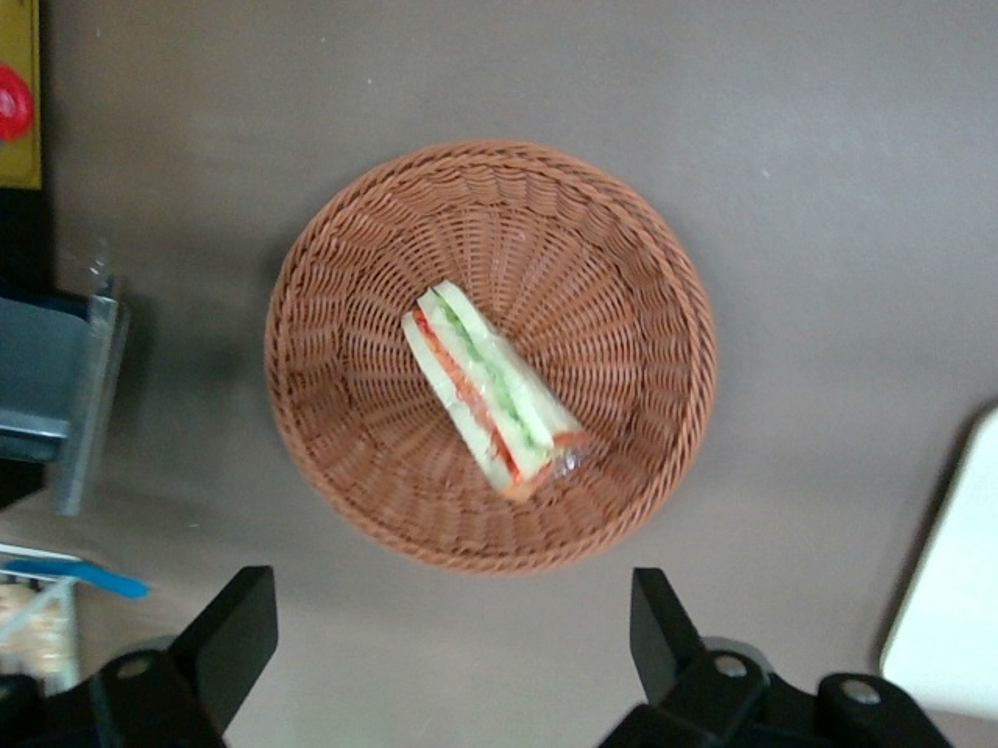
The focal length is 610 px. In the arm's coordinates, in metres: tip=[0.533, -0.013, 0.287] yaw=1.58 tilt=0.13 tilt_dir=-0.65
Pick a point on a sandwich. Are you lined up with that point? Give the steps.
Sandwich: at (491, 391)
Where the gripper would land: (507, 380)
Gap right in the picture ~ -0.009 m
Gap up in the picture ~ -0.007 m
Picture right, in the arm's axes = (cos(yaw), sin(yaw)) = (cos(1.58), sin(1.58)) = (-0.009, 1.000)
Picture up, in the arm's axes = (-sin(yaw), cos(yaw)) = (-1.000, -0.009)
Move = gap right * picture right + gap up * picture up = -0.009 * (-0.009, 1.000) + (-0.007) * (-1.000, -0.009) = (0.007, -0.009) m
Target = tip + move = (0.533, -0.013) + (0.007, -0.009) = (0.540, -0.022) m
Length of the move = sqrt(0.007**2 + (-0.009)**2) = 0.011 m
Lined up (within 0.02 m)? 0.011 < 0.02, so yes
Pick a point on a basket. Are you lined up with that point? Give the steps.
Basket: at (329, 281)
Where the gripper would land: (507, 380)
Gap right in the picture ~ -0.122 m
Gap up in the picture ~ 0.053 m
Picture right, in the arm's axes = (cos(yaw), sin(yaw)) = (cos(1.58), sin(1.58)) = (-0.009, 1.000)
Picture up, in the arm's axes = (-sin(yaw), cos(yaw)) = (-1.000, -0.009)
Move = gap right * picture right + gap up * picture up = -0.122 * (-0.009, 1.000) + 0.053 * (-1.000, -0.009) = (-0.052, -0.122) m
Target = tip + move = (0.533, -0.013) + (-0.052, -0.122) = (0.481, -0.135) m
Length of the move = sqrt((-0.052)**2 + (-0.122)**2) = 0.133 m
Lined up (within 0.02 m)? 0.133 >= 0.02, so no
